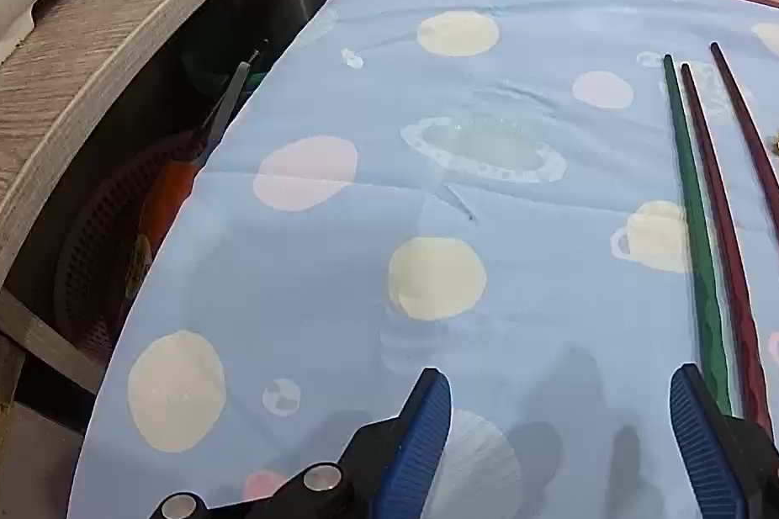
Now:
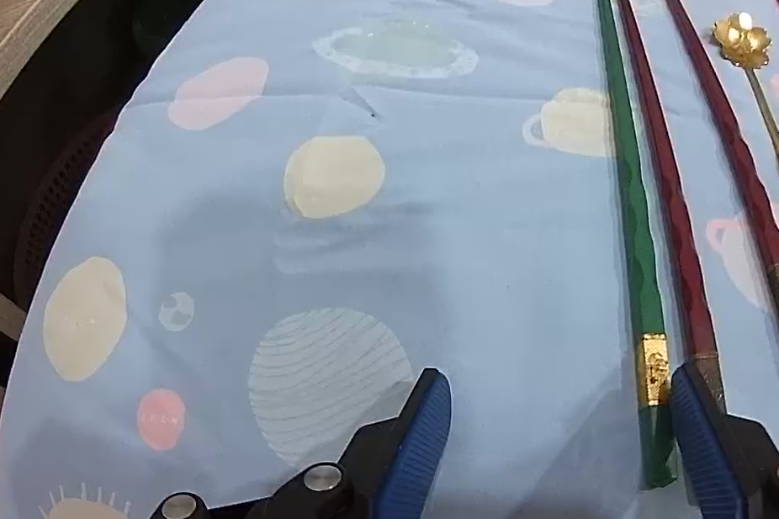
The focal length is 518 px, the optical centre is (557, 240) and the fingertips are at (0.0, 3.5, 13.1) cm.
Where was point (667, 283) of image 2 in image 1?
[736, 393]
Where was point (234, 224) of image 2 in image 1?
[337, 317]
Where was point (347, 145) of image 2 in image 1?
[447, 248]
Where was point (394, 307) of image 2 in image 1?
[499, 409]
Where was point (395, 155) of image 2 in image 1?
[495, 262]
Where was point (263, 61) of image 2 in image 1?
[351, 144]
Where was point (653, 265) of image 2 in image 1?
[725, 377]
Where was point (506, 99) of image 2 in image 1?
[594, 210]
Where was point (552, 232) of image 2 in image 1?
[638, 346]
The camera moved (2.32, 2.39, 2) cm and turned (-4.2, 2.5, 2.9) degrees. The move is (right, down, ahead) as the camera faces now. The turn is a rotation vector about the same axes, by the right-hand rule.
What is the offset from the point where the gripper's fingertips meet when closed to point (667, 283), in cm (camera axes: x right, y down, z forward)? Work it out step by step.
In image 1: (736, 393)
Lens distortion: too large to triangulate
Depth by eye ~ 14.8 cm
Right of the camera = (x - centre x) * depth / focal length = (667 - 557) * 14.8 / 518 = 3.1 cm
Down from the camera = (y - centre y) * depth / focal length = (283 - 240) * 14.8 / 518 = 1.2 cm
Offset = (right, down, depth) - fingertips = (3.1, 1.2, 14.8) - (0.0, 3.5, 13.1) = (3.1, -2.3, 1.7) cm
Between the fingers? no
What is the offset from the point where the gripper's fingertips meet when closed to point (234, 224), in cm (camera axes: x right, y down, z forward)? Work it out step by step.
In image 1: (337, 317)
Lens distortion: too large to triangulate
Depth by eye ~ 14.6 cm
Right of the camera ~ -10.6 cm
Down from the camera ~ -0.5 cm
Offset = (right, down, depth) - fingertips = (-10.6, -0.5, 14.6) - (0.0, 3.5, 13.1) = (-10.6, -4.0, 1.5) cm
Between the fingers? no
